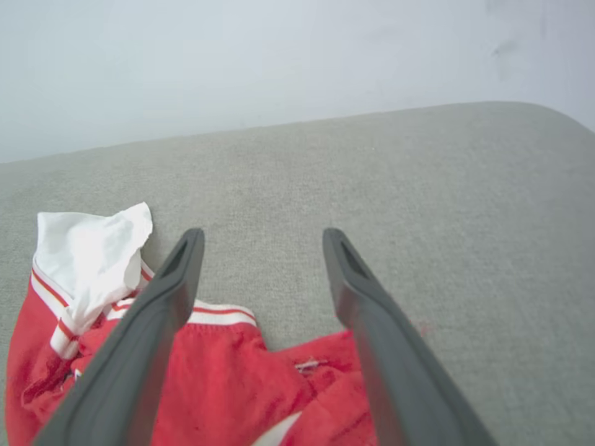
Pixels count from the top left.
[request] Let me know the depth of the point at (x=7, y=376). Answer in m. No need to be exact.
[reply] Close to 0.16 m.
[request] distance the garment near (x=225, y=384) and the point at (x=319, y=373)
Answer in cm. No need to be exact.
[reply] Roughly 5 cm.
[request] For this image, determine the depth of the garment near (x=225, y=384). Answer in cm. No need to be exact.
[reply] 15 cm, roughly.
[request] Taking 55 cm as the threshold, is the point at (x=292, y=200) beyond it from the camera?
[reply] no
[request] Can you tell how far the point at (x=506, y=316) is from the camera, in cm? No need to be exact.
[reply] Roughly 20 cm from the viewpoint.
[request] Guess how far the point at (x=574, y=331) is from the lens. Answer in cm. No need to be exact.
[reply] 19 cm or so.
